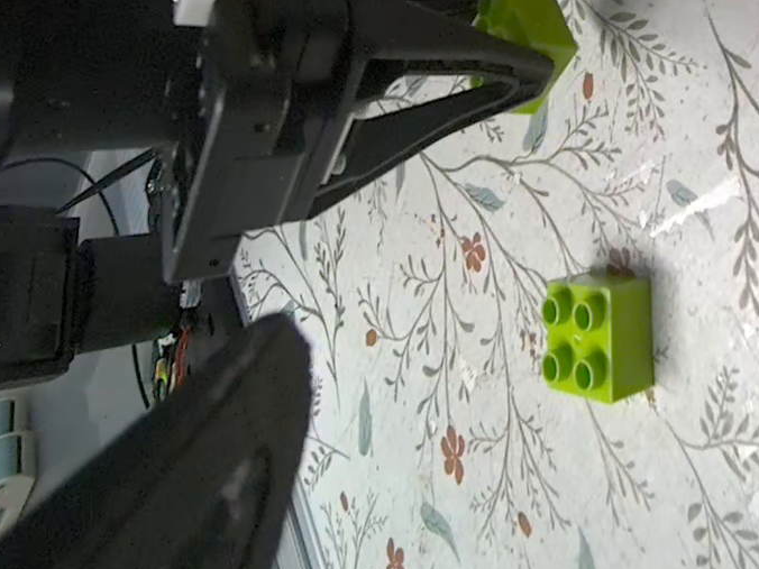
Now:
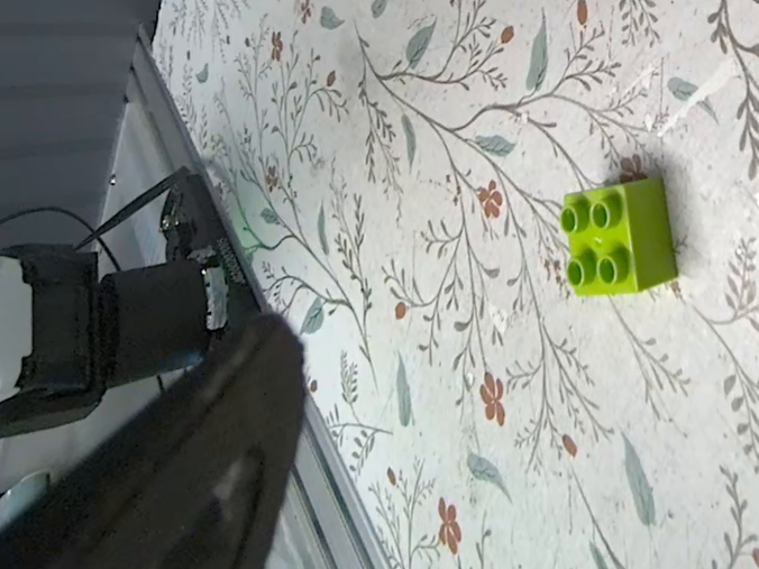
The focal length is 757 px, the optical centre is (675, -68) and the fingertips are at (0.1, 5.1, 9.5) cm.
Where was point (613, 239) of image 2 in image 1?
[593, 342]
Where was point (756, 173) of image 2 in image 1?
[747, 302]
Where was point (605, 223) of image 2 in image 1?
[587, 325]
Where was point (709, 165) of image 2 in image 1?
[699, 280]
